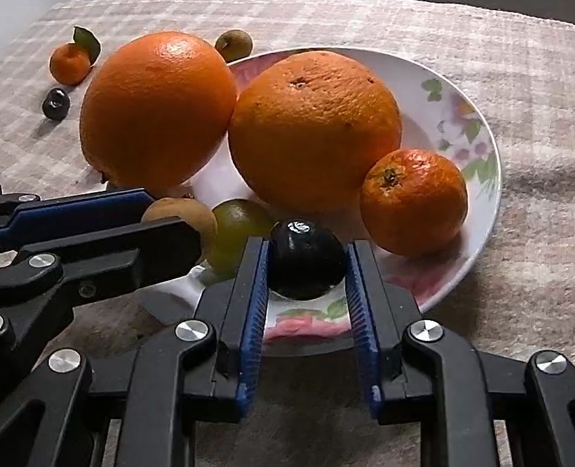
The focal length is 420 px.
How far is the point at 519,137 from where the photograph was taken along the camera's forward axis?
0.670 ft

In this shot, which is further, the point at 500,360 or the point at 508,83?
the point at 508,83

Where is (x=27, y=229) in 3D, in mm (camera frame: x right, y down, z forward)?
(-87, 3, 121)

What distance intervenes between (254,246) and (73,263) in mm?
50

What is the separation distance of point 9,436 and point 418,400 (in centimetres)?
7.4

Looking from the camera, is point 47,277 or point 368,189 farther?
point 368,189

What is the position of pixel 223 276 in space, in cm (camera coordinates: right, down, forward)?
(-2.6, 1.8, 16.7)

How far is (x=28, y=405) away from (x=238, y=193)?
0.159m

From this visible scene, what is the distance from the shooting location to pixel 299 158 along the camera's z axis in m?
0.155

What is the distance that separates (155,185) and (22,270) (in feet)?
0.287

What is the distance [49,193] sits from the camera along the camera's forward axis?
24.0 cm

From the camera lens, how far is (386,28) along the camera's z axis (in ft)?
0.934

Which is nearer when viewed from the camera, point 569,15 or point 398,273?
point 398,273

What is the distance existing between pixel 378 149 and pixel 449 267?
5.3 cm

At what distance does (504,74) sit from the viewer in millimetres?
235

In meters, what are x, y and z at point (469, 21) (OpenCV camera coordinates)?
(0.145, -0.161, 0.276)

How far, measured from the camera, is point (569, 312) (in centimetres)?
14.6

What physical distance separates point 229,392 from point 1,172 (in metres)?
0.287

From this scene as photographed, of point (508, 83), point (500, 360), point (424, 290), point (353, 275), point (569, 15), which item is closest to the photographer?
point (500, 360)

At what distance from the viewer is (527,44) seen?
0.250m

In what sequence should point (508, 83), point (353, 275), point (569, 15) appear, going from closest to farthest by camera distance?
point (353, 275) → point (508, 83) → point (569, 15)

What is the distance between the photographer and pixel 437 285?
133mm

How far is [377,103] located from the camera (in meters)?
0.156
